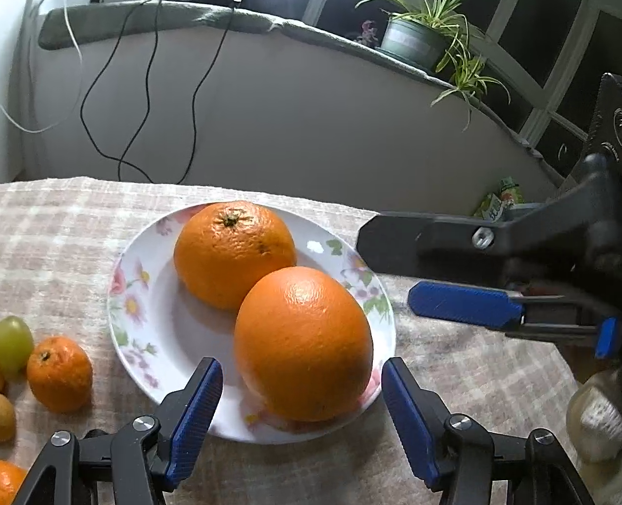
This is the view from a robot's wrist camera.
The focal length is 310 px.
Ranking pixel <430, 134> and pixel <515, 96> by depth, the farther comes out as pixel <515, 96>.
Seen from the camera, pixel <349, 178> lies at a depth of 67.2 cm.
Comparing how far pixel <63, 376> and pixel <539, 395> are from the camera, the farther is pixel <539, 395>.
